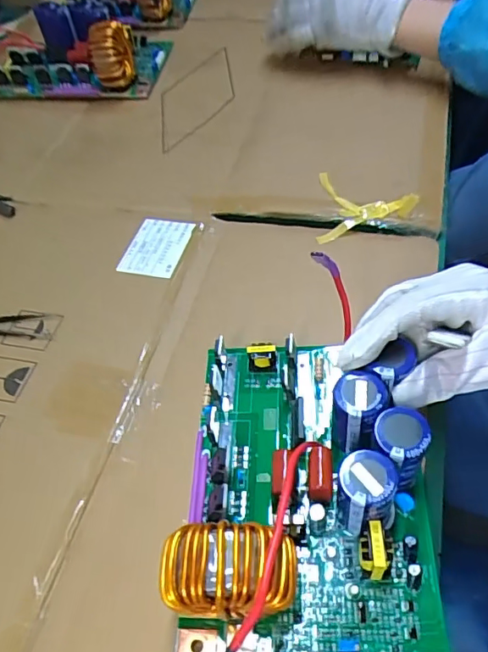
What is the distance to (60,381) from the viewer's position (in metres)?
0.381

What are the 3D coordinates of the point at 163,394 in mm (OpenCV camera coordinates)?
(-57, 49, 368)

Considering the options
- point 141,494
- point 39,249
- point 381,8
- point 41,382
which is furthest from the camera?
point 381,8

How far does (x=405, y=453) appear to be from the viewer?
0.841 ft

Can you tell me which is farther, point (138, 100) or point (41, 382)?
point (138, 100)

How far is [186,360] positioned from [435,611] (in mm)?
226

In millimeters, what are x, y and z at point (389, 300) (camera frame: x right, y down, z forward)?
(86, -15, 305)

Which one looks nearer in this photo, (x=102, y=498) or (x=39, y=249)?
(x=102, y=498)

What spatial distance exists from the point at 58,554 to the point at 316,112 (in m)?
0.443

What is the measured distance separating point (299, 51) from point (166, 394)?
45.4 centimetres

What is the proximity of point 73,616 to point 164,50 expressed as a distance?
0.629 metres

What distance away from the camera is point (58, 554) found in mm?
302

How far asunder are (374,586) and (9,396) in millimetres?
277

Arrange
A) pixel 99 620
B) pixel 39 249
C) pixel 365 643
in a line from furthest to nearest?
1. pixel 39 249
2. pixel 99 620
3. pixel 365 643

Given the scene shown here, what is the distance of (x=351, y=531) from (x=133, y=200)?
35.9 cm

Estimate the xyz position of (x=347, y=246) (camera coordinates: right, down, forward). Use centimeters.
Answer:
(8.8, -6.6, 44.0)

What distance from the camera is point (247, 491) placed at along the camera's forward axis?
0.306 metres

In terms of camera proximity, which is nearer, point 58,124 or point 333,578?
point 333,578

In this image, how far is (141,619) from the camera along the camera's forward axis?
0.897 feet

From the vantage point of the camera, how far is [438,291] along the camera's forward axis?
28.7 cm

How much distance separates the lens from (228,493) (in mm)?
306

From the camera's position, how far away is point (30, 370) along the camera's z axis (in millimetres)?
389

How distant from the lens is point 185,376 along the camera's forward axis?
0.375 meters
